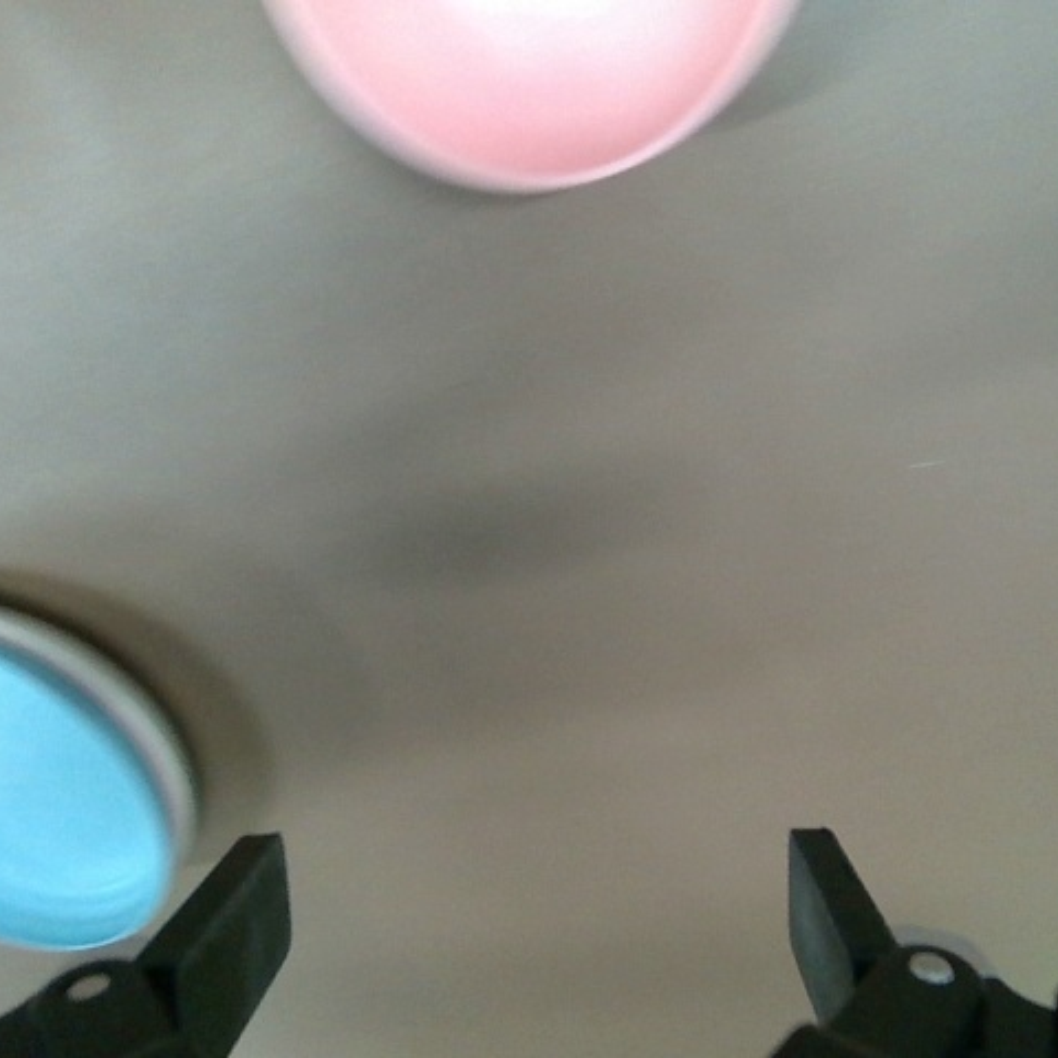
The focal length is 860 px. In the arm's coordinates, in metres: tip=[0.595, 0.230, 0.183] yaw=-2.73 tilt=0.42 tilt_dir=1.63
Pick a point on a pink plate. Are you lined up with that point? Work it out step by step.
Pink plate: pixel (497, 93)
Spot straight below the gripper: (638, 453)
Offset right in the picture ≈ -0.042 m
Offset up in the picture ≈ 0.124 m
Picture right, in the arm's axes = (cos(yaw), sin(yaw)) = (cos(-2.73), sin(-2.73)) = (-0.916, -0.400)
Picture up, in the arm's axes = (-sin(yaw), cos(yaw)) = (0.400, -0.916)
Move = offset right × picture right + offset up × picture up = -0.042 × (-0.916, -0.400) + 0.124 × (0.400, -0.916) = (0.088, -0.097) m
Goal = tip + move = (0.595, 0.230) + (0.088, -0.097) = (0.683, 0.133) m
Length of the move = √(0.088² + (-0.097)²) = 0.131 m
Lined up (within 0.02 m)? 0.131 ≥ 0.02, so no
